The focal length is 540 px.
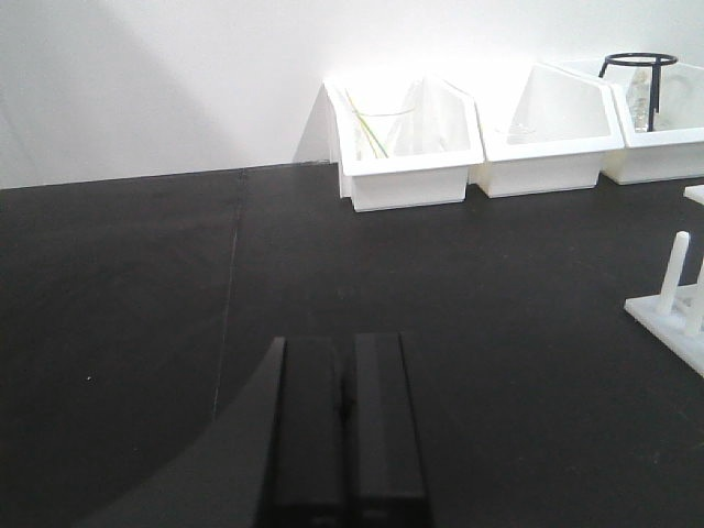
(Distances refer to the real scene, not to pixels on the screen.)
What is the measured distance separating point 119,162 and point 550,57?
2.113 ft

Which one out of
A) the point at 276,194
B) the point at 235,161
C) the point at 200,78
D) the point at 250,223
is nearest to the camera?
the point at 250,223

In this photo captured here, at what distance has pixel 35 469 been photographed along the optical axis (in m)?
0.325

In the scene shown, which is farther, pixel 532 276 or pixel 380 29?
pixel 380 29

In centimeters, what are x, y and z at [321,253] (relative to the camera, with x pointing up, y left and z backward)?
(-1.3, 1.8, -54.8)

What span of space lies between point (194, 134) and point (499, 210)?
1.456 feet

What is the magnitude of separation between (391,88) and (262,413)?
2.427 feet

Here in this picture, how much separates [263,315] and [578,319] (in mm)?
252

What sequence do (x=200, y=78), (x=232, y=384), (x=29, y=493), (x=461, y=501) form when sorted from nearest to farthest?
(x=461, y=501)
(x=29, y=493)
(x=232, y=384)
(x=200, y=78)

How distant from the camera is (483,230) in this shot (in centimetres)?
57.0

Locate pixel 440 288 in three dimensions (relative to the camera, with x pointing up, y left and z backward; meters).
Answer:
(-0.042, -0.088, -0.476)

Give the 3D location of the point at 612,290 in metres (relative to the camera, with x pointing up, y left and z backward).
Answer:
(-0.042, -0.228, -0.458)

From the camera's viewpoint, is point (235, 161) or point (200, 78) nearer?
point (200, 78)

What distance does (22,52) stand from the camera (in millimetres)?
710

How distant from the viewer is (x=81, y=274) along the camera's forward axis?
1.771 ft

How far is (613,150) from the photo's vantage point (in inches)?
24.08

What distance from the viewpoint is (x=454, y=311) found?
444 mm

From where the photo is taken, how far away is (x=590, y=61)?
0.794 metres

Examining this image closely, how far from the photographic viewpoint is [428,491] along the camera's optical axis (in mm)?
71

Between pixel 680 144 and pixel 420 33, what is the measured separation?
1.162ft

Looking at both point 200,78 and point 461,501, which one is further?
point 200,78

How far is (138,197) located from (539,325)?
0.533 m

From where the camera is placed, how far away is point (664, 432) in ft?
1.052
